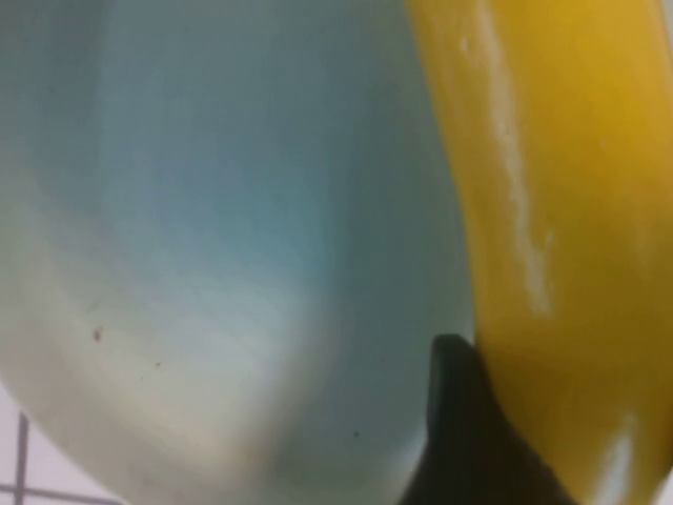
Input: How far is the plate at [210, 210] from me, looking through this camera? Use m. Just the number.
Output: 0.159
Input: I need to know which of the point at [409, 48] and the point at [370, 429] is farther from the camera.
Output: point at [370, 429]
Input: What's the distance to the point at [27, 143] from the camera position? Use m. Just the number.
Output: 0.146
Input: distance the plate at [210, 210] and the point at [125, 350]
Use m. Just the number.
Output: 0.043
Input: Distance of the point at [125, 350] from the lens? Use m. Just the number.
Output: 0.166
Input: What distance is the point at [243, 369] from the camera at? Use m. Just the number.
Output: 0.170
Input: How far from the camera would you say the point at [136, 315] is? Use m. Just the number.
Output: 0.164
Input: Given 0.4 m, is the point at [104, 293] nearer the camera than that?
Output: Yep
